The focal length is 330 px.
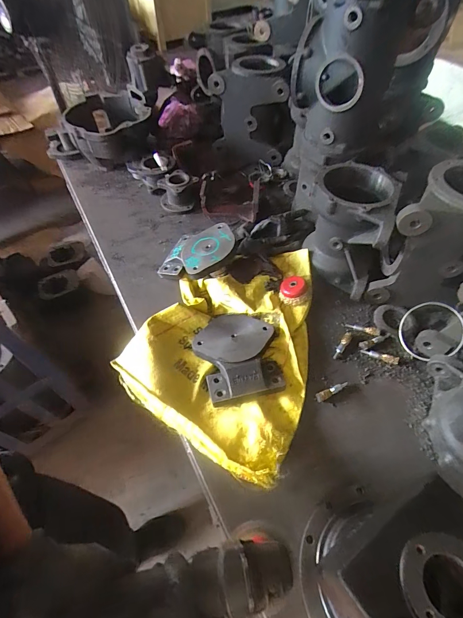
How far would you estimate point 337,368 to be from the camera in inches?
25.72

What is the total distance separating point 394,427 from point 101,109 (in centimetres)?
132.9

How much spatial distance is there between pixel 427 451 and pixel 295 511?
0.249m

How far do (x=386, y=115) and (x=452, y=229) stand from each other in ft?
0.988

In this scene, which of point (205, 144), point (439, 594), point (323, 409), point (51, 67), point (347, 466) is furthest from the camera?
point (51, 67)

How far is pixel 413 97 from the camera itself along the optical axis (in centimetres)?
75.6

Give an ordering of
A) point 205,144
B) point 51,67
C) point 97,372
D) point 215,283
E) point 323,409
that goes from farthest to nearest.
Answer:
point 51,67 > point 97,372 > point 205,144 > point 215,283 > point 323,409

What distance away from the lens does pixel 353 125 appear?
65.8cm

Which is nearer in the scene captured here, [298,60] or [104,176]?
[298,60]

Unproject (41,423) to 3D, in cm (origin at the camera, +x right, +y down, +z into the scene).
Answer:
(-62.9, 37.7, 107.4)

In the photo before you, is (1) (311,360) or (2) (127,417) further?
(2) (127,417)

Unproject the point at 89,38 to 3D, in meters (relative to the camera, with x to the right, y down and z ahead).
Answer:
(-0.589, -1.116, 1.346)

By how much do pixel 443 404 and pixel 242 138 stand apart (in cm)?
92.3

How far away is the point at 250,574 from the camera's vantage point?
35.8 cm

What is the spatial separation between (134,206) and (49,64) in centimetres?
131.9

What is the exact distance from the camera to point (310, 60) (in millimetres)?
595

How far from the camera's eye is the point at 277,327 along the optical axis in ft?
2.299

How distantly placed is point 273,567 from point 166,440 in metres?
0.913

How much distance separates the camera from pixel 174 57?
5.750ft

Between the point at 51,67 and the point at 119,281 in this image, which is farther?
the point at 51,67

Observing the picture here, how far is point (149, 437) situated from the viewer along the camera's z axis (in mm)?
1229

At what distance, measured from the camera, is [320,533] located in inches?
19.12

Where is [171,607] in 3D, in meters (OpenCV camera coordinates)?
(-0.058, 0.287, 0.314)
